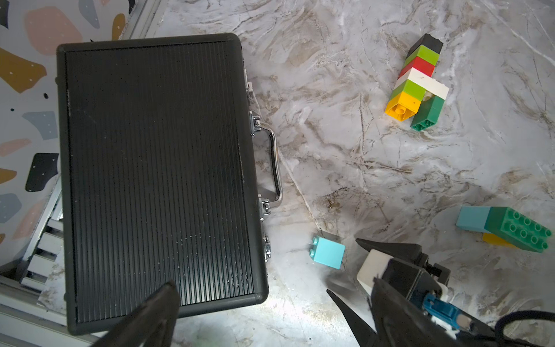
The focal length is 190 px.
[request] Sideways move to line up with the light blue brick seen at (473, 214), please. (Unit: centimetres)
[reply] 29.4 centimetres to the right
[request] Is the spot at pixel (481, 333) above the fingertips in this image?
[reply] no
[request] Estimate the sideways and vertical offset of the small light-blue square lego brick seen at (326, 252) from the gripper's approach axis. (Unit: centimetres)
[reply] 7.2 centimetres to the right and 11.6 centimetres down
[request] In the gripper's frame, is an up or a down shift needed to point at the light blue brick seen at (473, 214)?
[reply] down
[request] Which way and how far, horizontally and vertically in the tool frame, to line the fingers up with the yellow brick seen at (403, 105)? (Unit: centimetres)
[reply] 18.8 centimetres to the right and 5.2 centimetres up
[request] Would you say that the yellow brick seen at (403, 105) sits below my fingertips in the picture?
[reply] no
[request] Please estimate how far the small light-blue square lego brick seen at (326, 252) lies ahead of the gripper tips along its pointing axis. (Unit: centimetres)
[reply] 13.6 centimetres
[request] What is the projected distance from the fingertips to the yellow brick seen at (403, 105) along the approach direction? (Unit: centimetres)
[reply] 23.6 centimetres
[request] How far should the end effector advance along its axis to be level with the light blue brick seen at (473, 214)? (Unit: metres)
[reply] 0.172 metres
